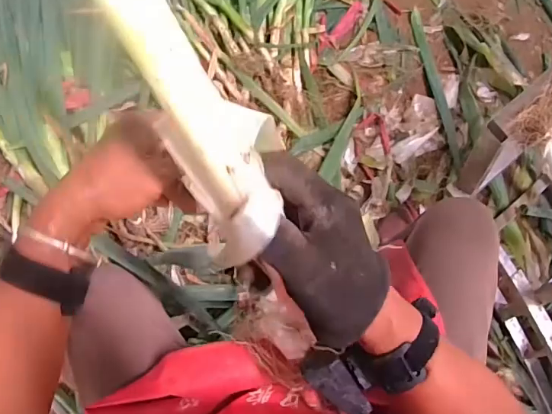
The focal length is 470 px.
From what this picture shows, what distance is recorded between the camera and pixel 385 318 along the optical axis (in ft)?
0.990

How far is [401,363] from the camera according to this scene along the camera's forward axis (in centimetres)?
30.6

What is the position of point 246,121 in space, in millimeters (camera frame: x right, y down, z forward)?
(-16, -45, 248)

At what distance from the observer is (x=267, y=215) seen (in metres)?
0.270

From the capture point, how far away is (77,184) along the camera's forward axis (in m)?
0.285

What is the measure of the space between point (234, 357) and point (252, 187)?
216 millimetres

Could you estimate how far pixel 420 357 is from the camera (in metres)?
0.307

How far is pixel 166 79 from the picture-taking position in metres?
0.223

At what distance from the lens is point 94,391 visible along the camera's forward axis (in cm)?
45.9

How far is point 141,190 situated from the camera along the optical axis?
307 mm

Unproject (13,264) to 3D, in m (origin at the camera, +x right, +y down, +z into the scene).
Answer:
(-0.169, 0.043, 0.272)

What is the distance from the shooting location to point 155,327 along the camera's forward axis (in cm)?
50.1

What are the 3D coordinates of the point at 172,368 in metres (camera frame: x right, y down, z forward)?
(-0.089, 0.154, 0.418)
